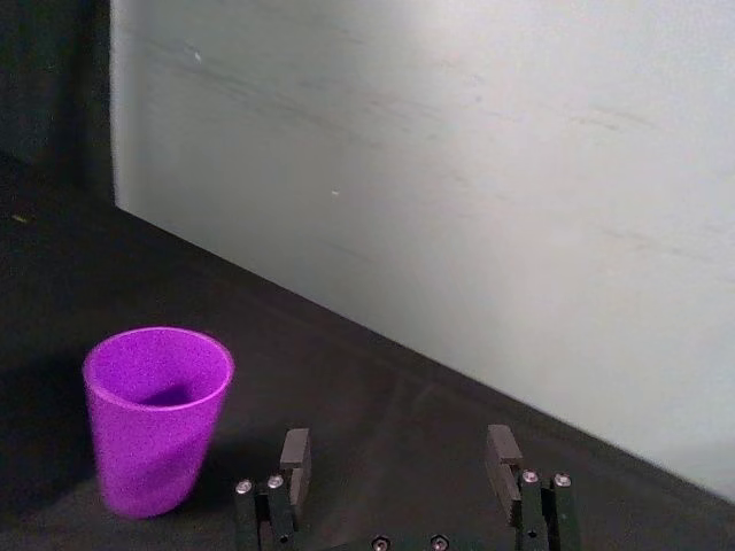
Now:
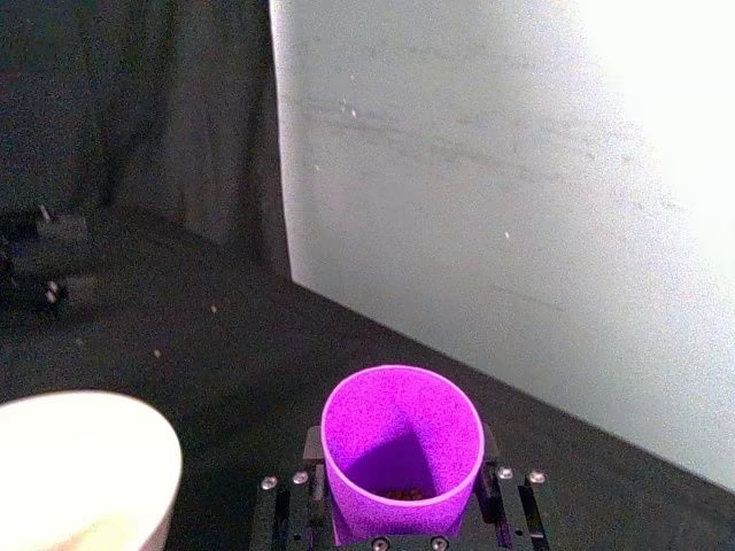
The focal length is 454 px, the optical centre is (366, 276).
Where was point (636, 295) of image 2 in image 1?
[430, 252]
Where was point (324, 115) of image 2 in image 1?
[165, 53]
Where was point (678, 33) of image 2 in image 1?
[471, 41]
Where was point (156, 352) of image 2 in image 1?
out of view
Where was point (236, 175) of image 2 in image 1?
[55, 98]
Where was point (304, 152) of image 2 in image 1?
[141, 88]
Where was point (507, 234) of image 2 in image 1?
[333, 192]
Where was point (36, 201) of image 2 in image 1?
out of view
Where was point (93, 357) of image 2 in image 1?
out of view
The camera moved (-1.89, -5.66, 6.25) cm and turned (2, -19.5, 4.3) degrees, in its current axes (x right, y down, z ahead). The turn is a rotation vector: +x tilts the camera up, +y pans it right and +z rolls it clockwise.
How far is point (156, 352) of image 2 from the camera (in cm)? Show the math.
In image 1: out of view, so can't triangulate
Estimated depth ~ 43.3 cm
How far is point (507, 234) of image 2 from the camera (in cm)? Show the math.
In image 1: (333, 192)
Lens distortion: small
Corrected for the turn = (333, 192) rotated by (-2, 19.5, -4.3) degrees = (484, 203)
Shift in y = 203 - 234 = -31 px
Pixels from centre = 203 - 276 = -73 px
Depth = (focal length * move down - pixels from centre * move ahead) / shift = (454 * (-5.66) - (-73) * 6.25) / (-31) = (-2569.64 - (-456.25)) / (-31) = -2113.39 / (-31) = 68.2 cm
